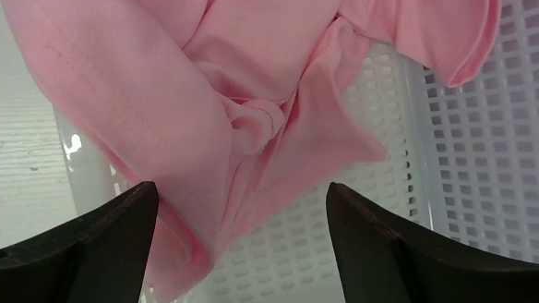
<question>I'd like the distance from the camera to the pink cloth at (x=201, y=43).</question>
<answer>About 8.2 inches from the camera.</answer>
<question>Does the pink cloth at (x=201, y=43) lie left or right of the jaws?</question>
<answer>For the pink cloth at (x=201, y=43), it's left.</answer>
